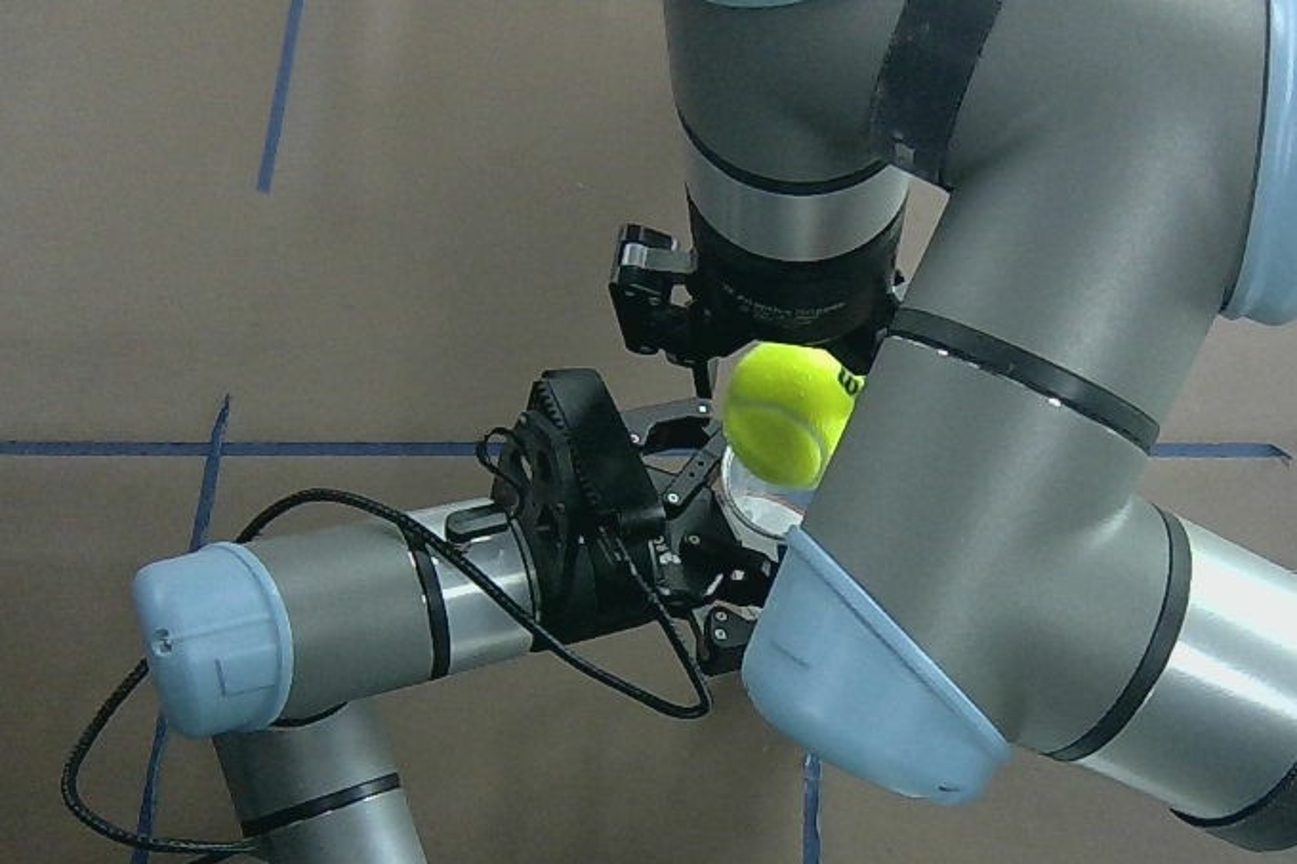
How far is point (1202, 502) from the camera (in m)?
0.889
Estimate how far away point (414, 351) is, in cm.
92.8
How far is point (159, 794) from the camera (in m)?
0.814
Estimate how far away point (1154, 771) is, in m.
0.355
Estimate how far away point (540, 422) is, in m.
0.554
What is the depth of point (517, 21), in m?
1.027
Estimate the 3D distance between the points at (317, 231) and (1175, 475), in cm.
62.8
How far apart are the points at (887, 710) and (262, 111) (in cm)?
88.9
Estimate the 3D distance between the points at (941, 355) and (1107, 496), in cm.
5.4
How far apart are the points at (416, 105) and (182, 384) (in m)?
0.272
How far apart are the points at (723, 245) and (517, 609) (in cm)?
21.0
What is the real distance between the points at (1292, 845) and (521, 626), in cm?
34.8
